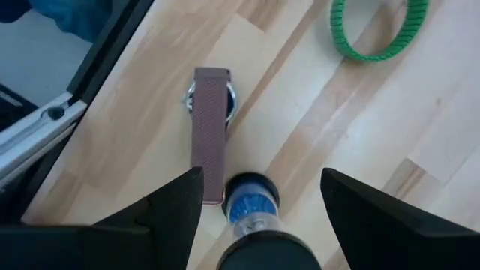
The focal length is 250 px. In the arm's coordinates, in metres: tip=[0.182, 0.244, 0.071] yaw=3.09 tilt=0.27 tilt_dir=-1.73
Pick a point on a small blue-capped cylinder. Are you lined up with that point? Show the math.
Small blue-capped cylinder: at (251, 202)
Where the gripper would land: (250, 149)
Offset right in the image ≈ -0.003 m
Offset up in the image ≈ -0.027 m
Image right, in the arm's axes = (cos(yaw), sin(yaw)) = (cos(3.09), sin(3.09)) = (-0.999, 0.052)
Image up, in the arm's axes = (-sin(yaw), cos(yaw)) = (-0.052, -0.999)
Move = offset right · image right + offset up · image up = -0.003 · (-0.999, 0.052) + (-0.027) · (-0.052, -0.999) = (0.004, 0.027) m
Target = tip + move = (0.182, 0.244) + (0.004, 0.027) = (0.186, 0.271) m
Distance to move = √(0.004² + 0.027²) = 0.027 m
Lined up (within 0.02 m)? 0.027 ≥ 0.02, so no
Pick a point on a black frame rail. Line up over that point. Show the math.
Black frame rail: at (97, 75)
Where the gripper would land: (250, 149)
Offset right in the image ≈ -0.116 m
Offset up in the image ≈ 0.057 m
Image right, in the arm's axes = (cos(yaw), sin(yaw)) = (cos(3.09), sin(3.09)) = (-0.999, 0.052)
Image up, in the arm's axes = (-sin(yaw), cos(yaw)) = (-0.052, -0.999)
Move = offset right · image right + offset up · image up = -0.116 · (-0.999, 0.052) + 0.057 · (-0.052, -0.999) = (0.113, -0.063) m
Target = tip + move = (0.182, 0.244) + (0.113, -0.063) = (0.295, 0.181) m
Distance to move = √(0.113² + (-0.063)²) = 0.129 m
Lined up before the move (within 0.02 m)? 0.129 ≥ 0.02, so no
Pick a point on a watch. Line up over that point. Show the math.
Watch: at (210, 128)
Where the gripper would land: (250, 149)
Offset right in the image ≈ -0.030 m
Offset up in the image ≈ 0.017 m
Image right, in the arm's axes = (cos(yaw), sin(yaw)) = (cos(3.09), sin(3.09)) = (-0.999, 0.052)
Image up, in the arm's axes = (-sin(yaw), cos(yaw)) = (-0.052, -0.999)
Move = offset right · image right + offset up · image up = -0.030 · (-0.999, 0.052) + 0.017 · (-0.052, -0.999) = (0.029, -0.019) m
Target = tip + move = (0.182, 0.244) + (0.029, -0.019) = (0.211, 0.225) m
Distance to move = √(0.029² + (-0.019)²) = 0.035 m
Lined up before the move (within 0.02 m)? 0.035 ≥ 0.02, so no
